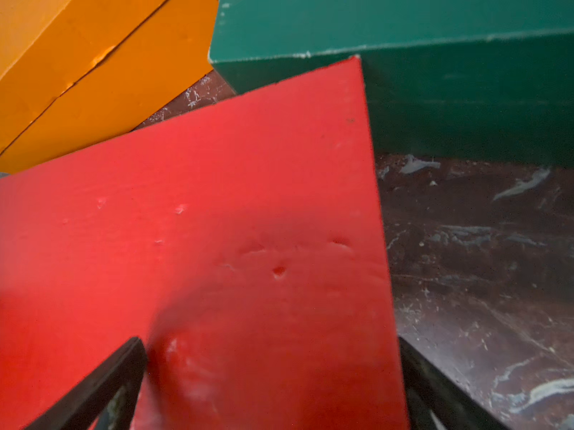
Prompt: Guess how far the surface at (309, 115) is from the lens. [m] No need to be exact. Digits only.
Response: 0.09

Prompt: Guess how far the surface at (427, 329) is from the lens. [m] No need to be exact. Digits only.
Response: 0.18

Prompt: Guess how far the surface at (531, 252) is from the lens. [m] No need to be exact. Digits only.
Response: 0.17

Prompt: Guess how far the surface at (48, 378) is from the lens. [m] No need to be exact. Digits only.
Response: 0.12

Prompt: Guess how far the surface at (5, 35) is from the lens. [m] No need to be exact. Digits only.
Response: 0.18

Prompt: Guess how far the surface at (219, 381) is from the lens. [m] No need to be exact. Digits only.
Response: 0.08

